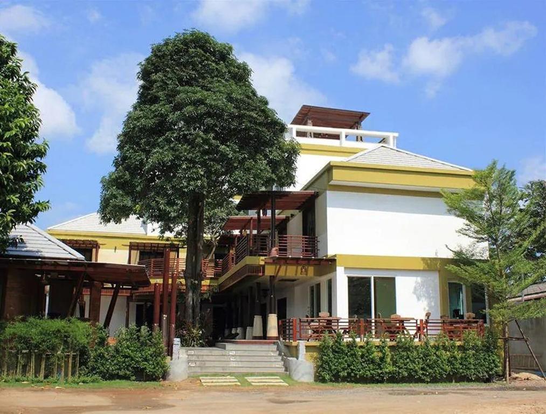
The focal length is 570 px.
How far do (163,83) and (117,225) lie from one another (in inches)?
565

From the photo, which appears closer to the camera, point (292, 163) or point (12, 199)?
point (12, 199)

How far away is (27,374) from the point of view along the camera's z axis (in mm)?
14859

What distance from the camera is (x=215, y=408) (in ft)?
37.9

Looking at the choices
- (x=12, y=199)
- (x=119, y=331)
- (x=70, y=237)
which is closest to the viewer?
(x=12, y=199)

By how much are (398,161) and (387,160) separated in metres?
0.46

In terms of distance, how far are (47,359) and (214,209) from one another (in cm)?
1399

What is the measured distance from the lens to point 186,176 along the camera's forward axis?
19750 mm

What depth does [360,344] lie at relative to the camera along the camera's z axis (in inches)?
682

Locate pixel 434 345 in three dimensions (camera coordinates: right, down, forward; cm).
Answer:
(502, 431, 1775)

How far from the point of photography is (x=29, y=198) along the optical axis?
1423 cm

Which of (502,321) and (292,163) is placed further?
(292,163)

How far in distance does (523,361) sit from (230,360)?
11.4 metres

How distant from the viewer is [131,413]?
36.0 feet

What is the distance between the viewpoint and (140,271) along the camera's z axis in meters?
17.7

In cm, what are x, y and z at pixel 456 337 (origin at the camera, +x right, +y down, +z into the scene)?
(591, 420, 1845)

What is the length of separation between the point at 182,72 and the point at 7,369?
472 inches

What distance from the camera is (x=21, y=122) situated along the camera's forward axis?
13.5 m

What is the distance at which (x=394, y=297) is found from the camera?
65.7 ft

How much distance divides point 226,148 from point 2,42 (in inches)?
312

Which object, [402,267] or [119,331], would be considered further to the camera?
[402,267]

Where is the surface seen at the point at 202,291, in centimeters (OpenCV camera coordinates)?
(-366, 440, 2964)

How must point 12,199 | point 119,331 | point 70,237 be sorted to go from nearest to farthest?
point 12,199 → point 119,331 → point 70,237
